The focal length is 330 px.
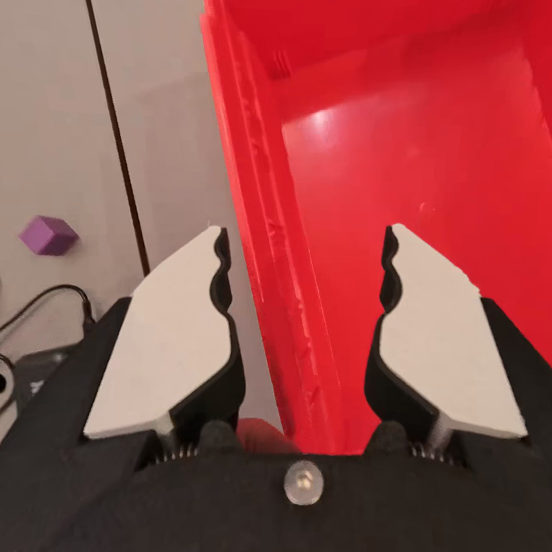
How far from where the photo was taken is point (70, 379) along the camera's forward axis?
2.92 inches

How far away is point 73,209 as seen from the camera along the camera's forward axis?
314 millimetres

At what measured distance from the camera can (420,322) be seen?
0.079 metres

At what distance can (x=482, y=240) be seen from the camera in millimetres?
218

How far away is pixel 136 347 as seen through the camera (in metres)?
0.080

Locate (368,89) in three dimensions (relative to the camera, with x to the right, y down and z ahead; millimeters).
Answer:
(72, -143, 235)

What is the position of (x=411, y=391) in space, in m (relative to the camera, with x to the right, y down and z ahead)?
(0.028, 0.023, 0.065)

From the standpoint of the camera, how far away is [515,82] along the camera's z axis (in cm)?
21.1

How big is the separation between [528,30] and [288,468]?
11.95 inches

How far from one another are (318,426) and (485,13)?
303mm

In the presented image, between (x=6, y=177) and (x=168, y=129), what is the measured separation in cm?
17.2

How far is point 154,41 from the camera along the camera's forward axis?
0.283 meters

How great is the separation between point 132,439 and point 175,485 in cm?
1.5

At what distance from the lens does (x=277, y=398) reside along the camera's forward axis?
0.155 metres

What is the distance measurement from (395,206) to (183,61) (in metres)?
0.217

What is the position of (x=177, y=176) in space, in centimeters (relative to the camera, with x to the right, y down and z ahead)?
(-8.0, -8.5, 27.9)

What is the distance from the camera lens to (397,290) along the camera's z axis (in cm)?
9.0
